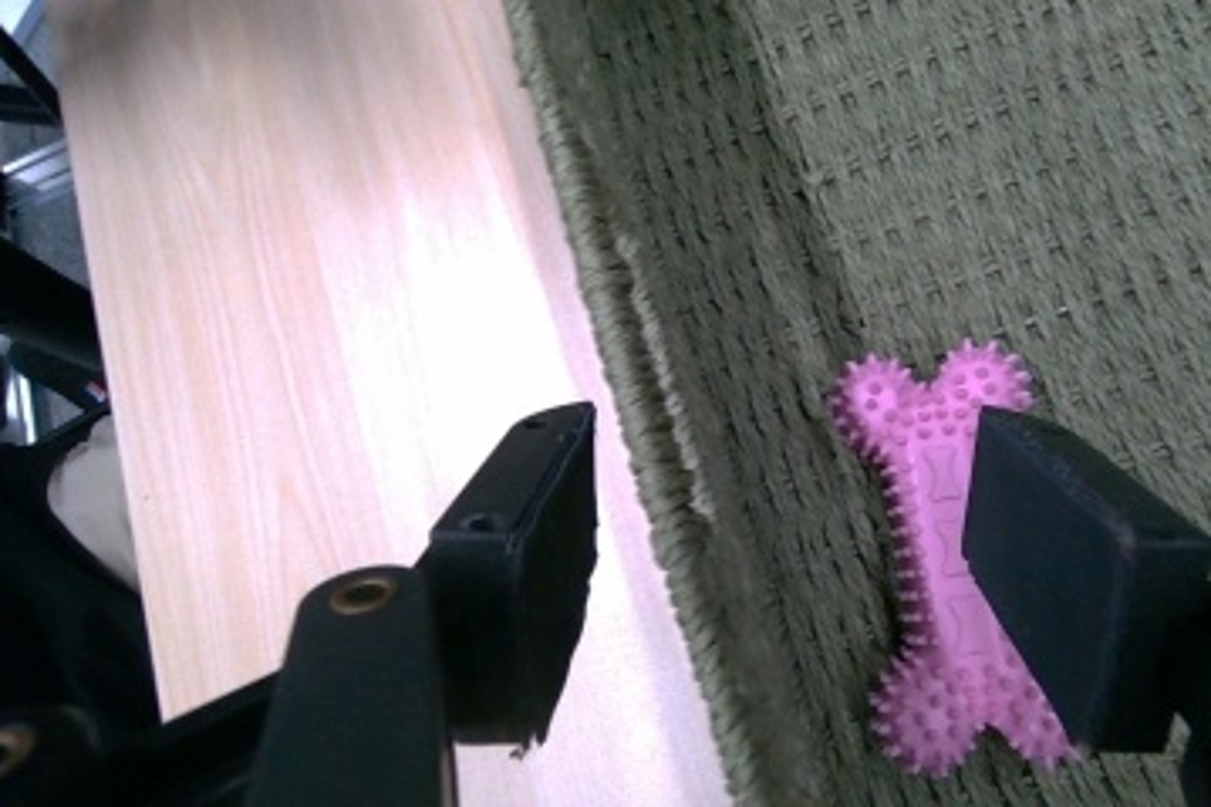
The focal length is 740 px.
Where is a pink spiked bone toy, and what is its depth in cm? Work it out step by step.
Pixel: (956, 680)
Edges: (929, 384), (974, 746)
Apparent span = √((974 - 929)² + (746 - 384)²) = 365 px
Physical span ≈ 9.7 cm
Depth = focal length · physical span / apparent span = 740 · 9.7 / 365 = 19.7 cm
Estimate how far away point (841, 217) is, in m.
0.251
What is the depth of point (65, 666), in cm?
35.8
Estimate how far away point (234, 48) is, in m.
0.327
